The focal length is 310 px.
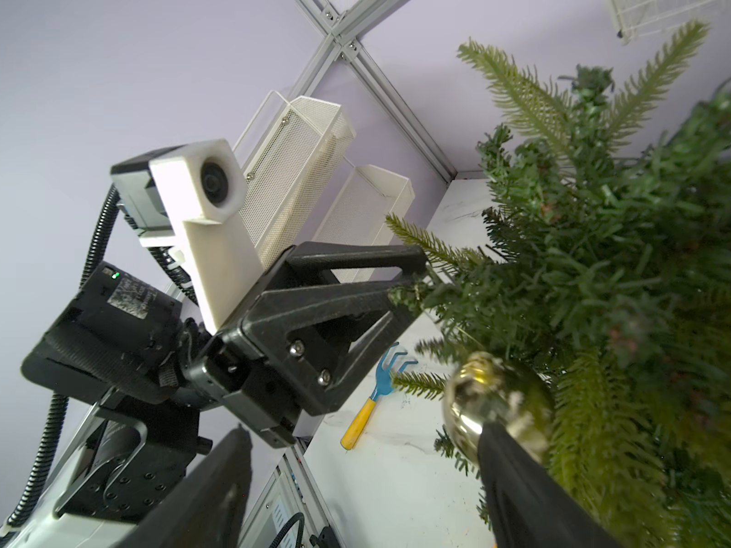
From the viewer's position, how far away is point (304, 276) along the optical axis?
186 mm

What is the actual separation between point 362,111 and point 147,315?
0.587 meters

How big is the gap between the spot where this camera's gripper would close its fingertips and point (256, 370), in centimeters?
7.1

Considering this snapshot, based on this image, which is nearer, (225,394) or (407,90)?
(225,394)

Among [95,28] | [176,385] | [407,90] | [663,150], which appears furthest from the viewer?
[407,90]

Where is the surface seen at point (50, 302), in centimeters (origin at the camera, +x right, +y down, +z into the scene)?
(-47.1, 3.9, 45.2)

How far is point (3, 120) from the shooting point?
393mm

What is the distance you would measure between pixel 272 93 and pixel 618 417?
61.3 cm

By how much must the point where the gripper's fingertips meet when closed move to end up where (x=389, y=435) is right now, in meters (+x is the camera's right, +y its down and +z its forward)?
(0.044, 0.223, 0.465)

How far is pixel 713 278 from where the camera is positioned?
114 millimetres

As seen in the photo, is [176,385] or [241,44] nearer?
[176,385]

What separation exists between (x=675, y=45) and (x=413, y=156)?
1.933 ft

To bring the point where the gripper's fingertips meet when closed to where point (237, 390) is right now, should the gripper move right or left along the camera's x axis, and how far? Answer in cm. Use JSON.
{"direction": "left", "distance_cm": 5.9}

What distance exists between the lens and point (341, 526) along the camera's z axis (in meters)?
0.547

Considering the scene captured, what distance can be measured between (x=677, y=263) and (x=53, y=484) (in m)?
0.389

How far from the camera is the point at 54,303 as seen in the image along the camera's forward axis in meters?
0.455

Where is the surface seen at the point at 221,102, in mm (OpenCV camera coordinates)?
(-244, -271, 513)

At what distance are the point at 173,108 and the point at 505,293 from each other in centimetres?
56.7

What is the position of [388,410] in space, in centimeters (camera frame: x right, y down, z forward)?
(4.2, 24.1, 58.8)

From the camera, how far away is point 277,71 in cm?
54.7

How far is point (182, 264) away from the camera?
15.9 centimetres

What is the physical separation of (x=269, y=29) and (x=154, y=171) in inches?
21.42

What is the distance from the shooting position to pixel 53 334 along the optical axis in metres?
0.164

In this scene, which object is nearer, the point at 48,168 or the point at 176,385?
the point at 176,385

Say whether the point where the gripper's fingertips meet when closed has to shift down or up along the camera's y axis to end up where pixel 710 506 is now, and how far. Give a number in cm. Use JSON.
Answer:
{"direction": "down", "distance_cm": 4.8}

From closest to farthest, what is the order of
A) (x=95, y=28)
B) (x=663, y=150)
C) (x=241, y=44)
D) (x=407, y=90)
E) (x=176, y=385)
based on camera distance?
(x=663, y=150) → (x=176, y=385) → (x=95, y=28) → (x=241, y=44) → (x=407, y=90)

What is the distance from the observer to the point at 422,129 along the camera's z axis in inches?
27.85
